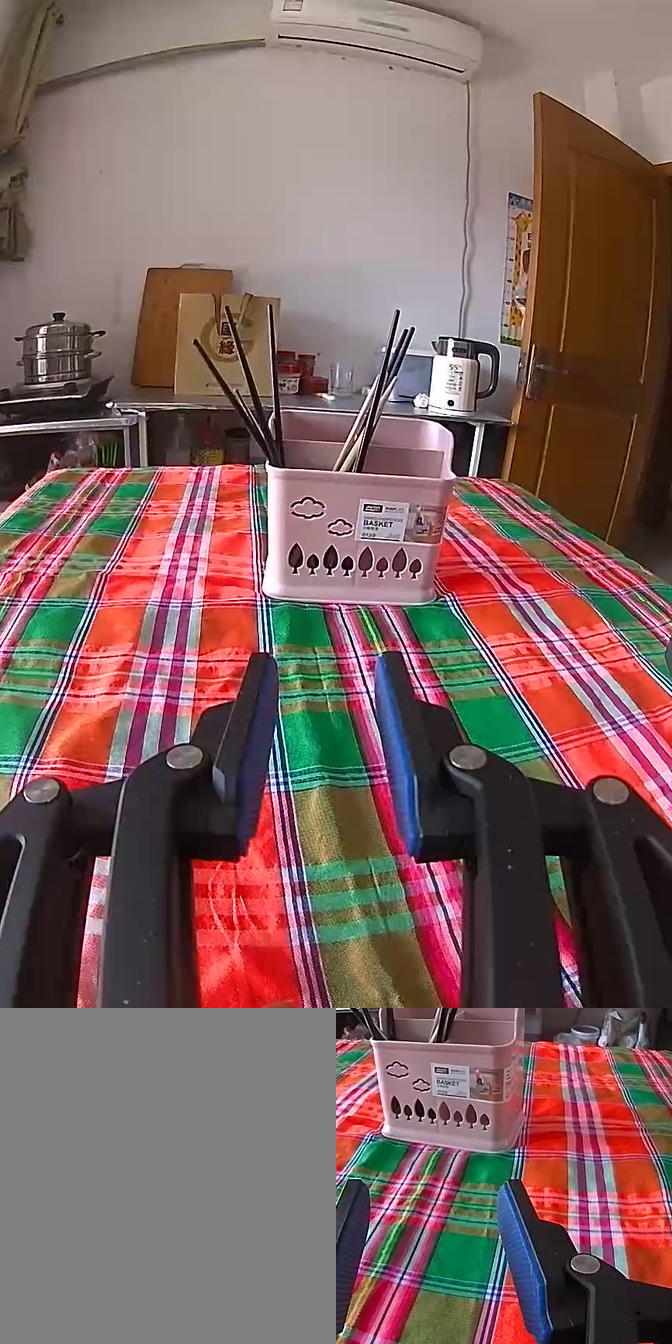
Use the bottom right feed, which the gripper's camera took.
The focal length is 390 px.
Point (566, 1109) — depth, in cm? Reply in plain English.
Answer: In camera coordinates, point (566, 1109) has a depth of 46.7cm.
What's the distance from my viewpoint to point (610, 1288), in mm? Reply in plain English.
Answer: Point (610, 1288) appears at a camera distance of 80mm.
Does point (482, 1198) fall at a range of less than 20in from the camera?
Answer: yes
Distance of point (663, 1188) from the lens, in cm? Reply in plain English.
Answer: Point (663, 1188) lies at roughly 33.2cm from the camera.
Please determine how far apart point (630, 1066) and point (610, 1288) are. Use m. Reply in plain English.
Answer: Between point (630, 1066) and point (610, 1288), the distance is 0.589m.
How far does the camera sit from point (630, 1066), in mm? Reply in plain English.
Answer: Along the camera's viewing axis, point (630, 1066) is 602mm out.
